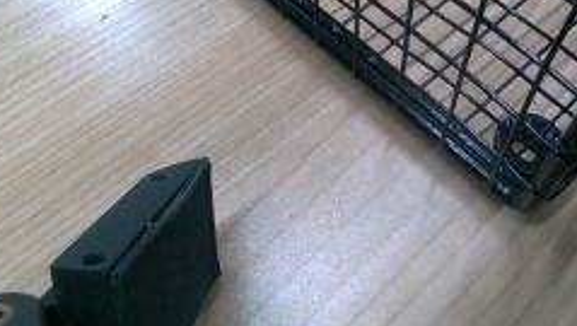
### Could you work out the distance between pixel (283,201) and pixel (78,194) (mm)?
About 44 mm apart.

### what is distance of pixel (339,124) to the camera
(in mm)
121 mm.

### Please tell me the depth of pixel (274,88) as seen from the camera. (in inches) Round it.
Depth: 5 in.

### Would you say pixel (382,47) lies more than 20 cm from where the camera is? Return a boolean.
false

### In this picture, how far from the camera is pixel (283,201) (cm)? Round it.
I'd estimate 11 cm.

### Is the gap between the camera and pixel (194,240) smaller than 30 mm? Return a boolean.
false

